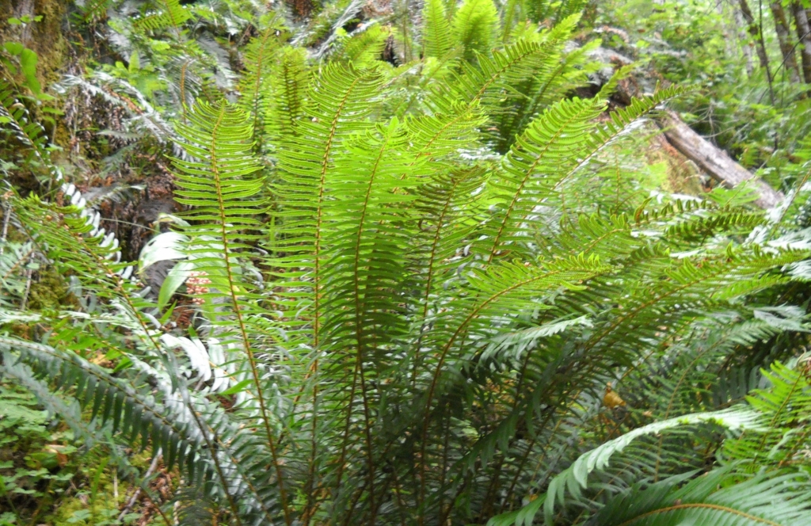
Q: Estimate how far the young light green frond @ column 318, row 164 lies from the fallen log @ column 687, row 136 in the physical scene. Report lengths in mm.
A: 3878 mm.
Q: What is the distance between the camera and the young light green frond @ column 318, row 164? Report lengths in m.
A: 1.451 m.
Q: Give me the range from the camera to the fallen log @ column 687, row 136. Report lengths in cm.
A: 473.4 cm.
